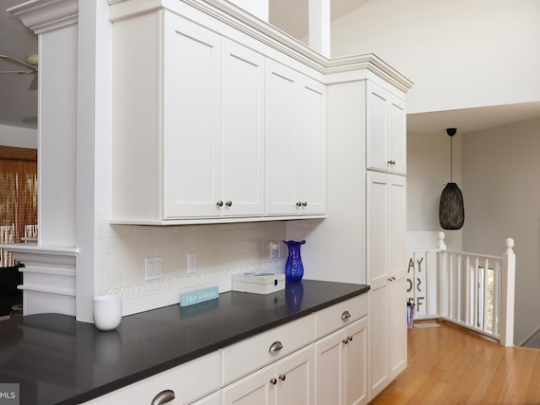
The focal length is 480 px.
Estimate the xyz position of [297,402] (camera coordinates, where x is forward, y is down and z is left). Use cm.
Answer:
(246, 102, -14)

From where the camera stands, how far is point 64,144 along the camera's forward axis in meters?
2.30

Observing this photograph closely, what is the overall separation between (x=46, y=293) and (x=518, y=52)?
4.41m

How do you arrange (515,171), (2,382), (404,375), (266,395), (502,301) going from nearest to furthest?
(2,382) → (266,395) → (404,375) → (502,301) → (515,171)

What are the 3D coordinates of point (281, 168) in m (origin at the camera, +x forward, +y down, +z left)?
(2.87, -0.20, -0.07)

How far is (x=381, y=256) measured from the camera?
11.3 feet

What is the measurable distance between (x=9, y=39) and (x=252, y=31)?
2.13m

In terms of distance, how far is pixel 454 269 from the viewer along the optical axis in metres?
6.49

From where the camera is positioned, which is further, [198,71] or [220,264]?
[220,264]

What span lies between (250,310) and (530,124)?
15.7 feet

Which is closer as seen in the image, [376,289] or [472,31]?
[376,289]

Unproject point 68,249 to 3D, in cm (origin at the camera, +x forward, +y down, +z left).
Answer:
(217, 22, 91)

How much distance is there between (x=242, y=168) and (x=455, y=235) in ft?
16.6

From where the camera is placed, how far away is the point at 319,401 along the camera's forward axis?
8.72 ft

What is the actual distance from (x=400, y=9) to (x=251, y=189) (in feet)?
11.2

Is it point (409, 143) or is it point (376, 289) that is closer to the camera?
point (376, 289)

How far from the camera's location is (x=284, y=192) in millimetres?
2900

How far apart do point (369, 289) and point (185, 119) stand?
5.93ft

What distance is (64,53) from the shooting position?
2.31 m

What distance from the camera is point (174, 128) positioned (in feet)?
6.82

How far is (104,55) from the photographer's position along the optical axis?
2.19 metres

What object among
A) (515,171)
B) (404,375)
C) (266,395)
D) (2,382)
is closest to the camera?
(2,382)

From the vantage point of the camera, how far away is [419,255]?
19.1 feet
